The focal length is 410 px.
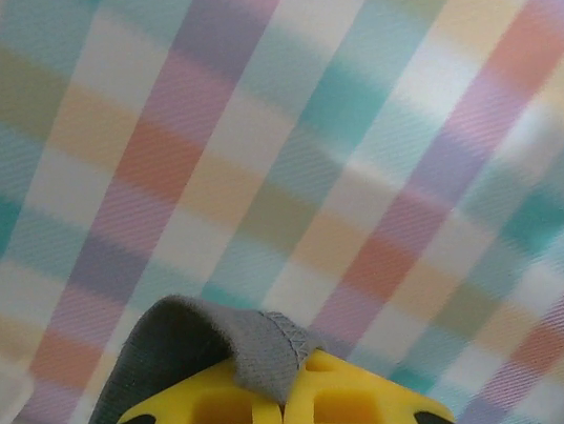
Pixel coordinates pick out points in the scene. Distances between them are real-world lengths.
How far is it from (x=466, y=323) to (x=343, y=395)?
0.68 m

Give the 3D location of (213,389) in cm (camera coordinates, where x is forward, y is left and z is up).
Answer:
(7.1, 1.2, -3.1)

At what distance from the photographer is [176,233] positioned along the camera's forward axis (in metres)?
0.56

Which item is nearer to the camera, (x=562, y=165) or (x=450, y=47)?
(x=450, y=47)

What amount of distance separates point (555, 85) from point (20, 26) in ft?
2.16

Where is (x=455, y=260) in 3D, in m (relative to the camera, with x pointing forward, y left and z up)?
(0.622, -0.262, -0.073)

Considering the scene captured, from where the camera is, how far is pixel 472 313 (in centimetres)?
66.2

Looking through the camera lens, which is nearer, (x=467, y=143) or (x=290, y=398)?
(x=290, y=398)

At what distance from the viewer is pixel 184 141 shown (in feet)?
1.70

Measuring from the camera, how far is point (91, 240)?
55.4cm

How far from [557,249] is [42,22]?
766 millimetres

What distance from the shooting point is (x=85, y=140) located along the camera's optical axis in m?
0.51

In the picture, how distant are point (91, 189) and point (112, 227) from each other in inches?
2.25

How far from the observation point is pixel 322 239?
0.59m

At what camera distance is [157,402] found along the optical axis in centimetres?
6.6

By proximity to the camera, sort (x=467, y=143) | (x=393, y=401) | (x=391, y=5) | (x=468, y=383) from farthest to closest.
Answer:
(x=468, y=383), (x=467, y=143), (x=391, y=5), (x=393, y=401)

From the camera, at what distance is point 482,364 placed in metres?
0.70

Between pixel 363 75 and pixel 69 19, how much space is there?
1.139 ft

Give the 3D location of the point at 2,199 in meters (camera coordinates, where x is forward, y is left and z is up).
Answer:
(0.522, 0.358, 0.016)

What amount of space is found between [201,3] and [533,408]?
2.854 ft

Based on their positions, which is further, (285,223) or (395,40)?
(285,223)

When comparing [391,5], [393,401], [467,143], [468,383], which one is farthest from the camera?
[468,383]

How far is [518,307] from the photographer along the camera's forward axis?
66.8 centimetres
